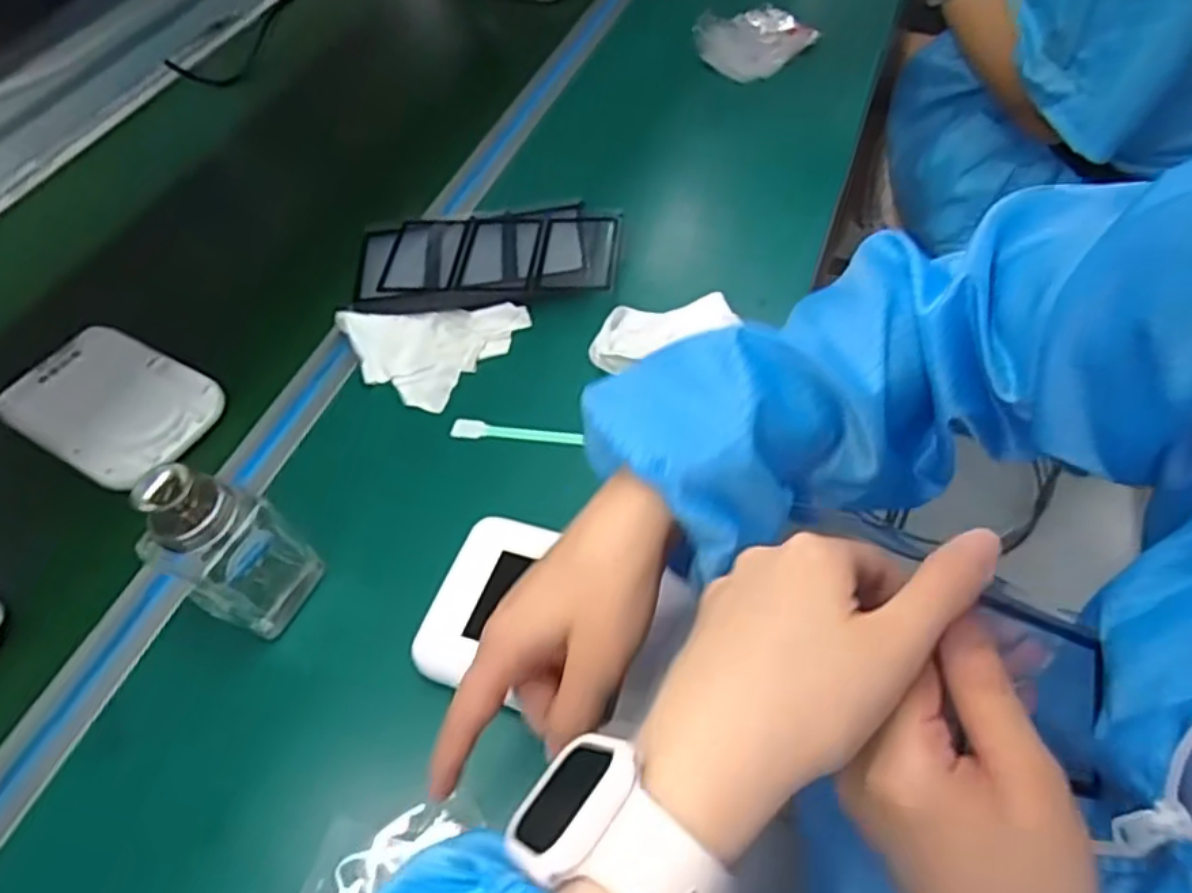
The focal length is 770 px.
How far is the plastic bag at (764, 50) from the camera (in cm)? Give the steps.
Edges: (696, 50), (819, 35)
True span ≈ 12.8 cm
Span in the image = √((819 - 696)² + (50 - 35)²) = 124 px
Depth = focal length × true span / span in the image = 770 × 12.8 / 124 = 79.5 cm
